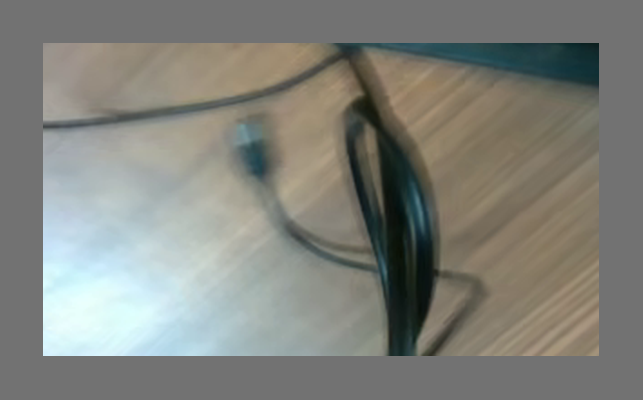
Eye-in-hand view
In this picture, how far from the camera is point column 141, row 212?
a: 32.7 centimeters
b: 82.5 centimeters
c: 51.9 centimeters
a: 32.7 centimeters
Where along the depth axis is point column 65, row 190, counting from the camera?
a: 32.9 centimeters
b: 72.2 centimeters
a: 32.9 centimeters
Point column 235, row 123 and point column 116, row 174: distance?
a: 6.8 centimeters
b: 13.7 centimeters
a: 6.8 centimeters
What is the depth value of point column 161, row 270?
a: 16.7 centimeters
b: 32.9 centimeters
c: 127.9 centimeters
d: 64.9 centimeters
b: 32.9 centimeters
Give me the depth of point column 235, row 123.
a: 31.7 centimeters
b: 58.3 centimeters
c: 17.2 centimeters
a: 31.7 centimeters
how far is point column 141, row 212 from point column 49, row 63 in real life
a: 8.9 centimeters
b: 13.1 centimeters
a: 8.9 centimeters
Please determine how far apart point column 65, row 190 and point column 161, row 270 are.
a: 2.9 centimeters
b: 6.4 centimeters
b: 6.4 centimeters
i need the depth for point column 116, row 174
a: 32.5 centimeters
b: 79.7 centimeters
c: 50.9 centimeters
a: 32.5 centimeters
